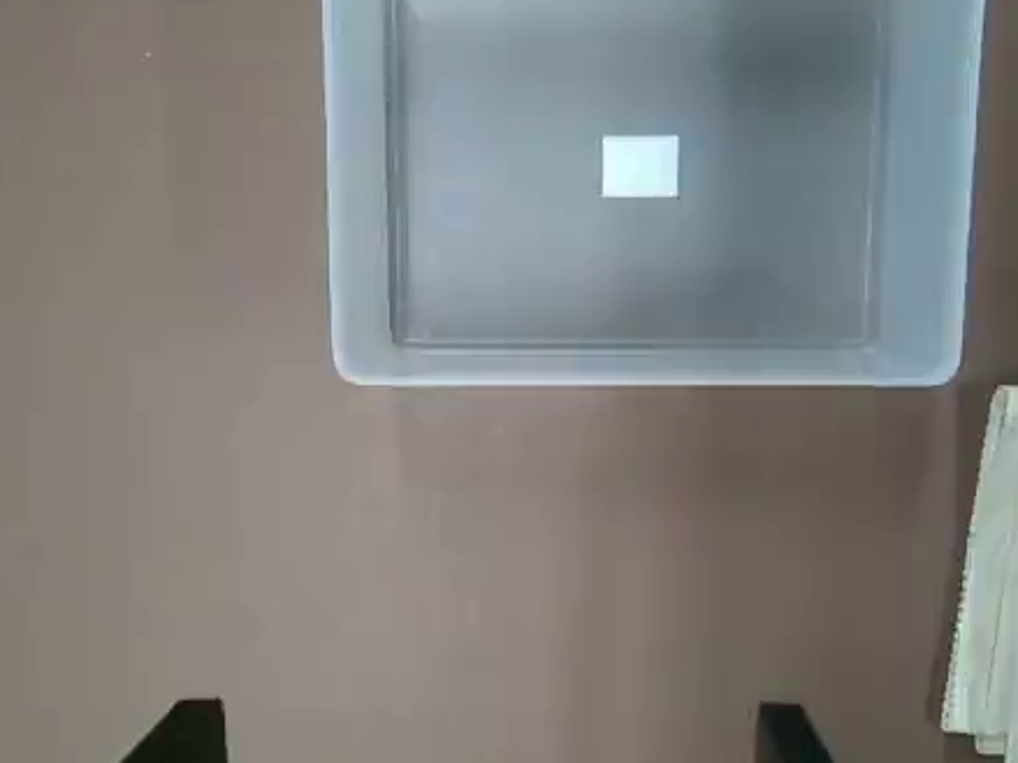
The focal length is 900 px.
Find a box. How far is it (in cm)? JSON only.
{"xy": [643, 360], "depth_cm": 51.9}
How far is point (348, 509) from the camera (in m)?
0.58
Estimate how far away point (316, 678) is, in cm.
59.6
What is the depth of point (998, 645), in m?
0.57
